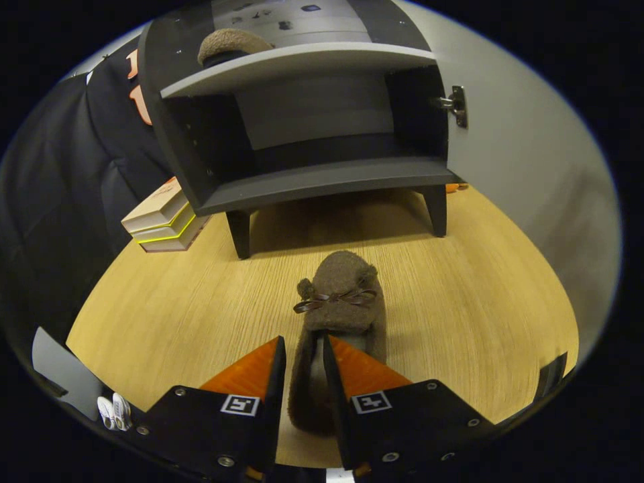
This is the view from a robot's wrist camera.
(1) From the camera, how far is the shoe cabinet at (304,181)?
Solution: 249 mm.
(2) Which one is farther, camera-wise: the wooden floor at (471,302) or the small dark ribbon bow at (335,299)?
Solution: The wooden floor.
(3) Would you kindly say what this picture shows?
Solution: It shows a robotic or hand-held gripper reaching towards a brown fuzzy shoe in front of a small dark cabinet.
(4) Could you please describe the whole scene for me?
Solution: A gripper with black and orange fingers is positioned over a fuzzy brown shoe on a light wood-grain surface. Behind it stands a small dark cabinet with an open, empty compartment, and another brown fuzzy item rests on top of its shelf. A stack of books or boxes sits to the left, in front of some dark fabric.
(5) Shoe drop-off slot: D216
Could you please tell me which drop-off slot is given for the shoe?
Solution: D216
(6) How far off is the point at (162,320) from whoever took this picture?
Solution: 244 mm.
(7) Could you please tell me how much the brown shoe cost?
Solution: I can't tell from the photo.
